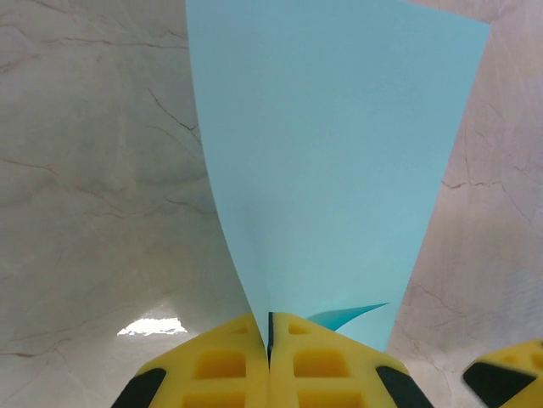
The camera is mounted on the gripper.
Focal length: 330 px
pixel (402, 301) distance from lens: 17 cm
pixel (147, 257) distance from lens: 10 cm
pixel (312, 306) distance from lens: 13 cm
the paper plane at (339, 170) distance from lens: 13 cm
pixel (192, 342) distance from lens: 7 cm
